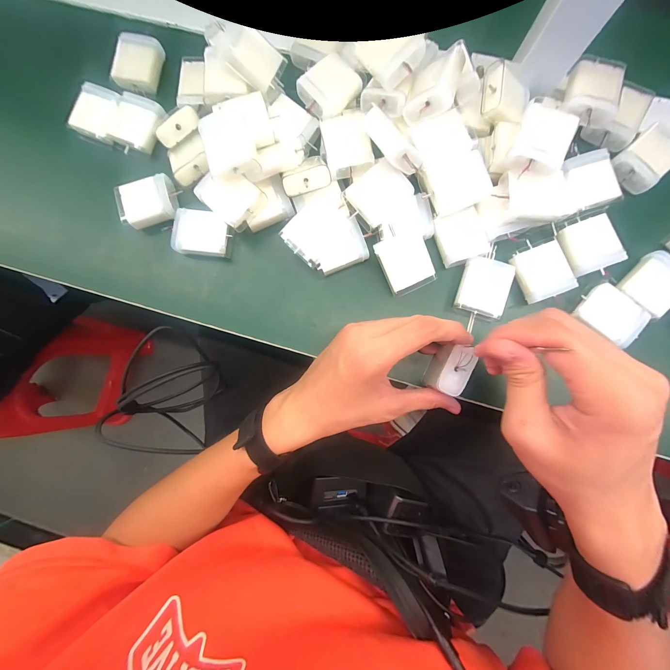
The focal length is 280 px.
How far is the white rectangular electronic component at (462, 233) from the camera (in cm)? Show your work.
Opposite edges: (446, 216), (464, 263)
Actual size ≈ 4.8 cm
Size in pixels = √((464 − 446)² + (263 − 216)²) = 50 px
Depth = focal length × actual size / size in pixels = 280 × 4.8 / 50 = 26.9 cm
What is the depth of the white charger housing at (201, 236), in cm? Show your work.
Opposite edges: (171, 233), (232, 233)
Actual size ≈ 5.9 cm
Size in pixels = 232 − 171 = 61 px
Depth = focal length × actual size / size in pixels = 280 × 5.9 / 61 = 27.1 cm
